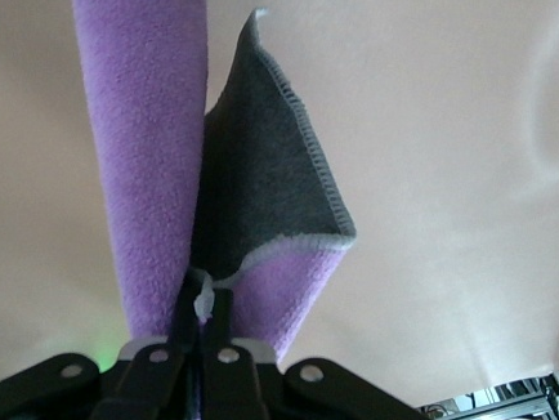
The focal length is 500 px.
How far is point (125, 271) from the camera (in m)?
0.153
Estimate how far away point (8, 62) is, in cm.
39.8
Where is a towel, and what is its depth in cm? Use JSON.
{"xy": [226, 199], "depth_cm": 19.3}
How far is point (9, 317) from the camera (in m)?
0.702
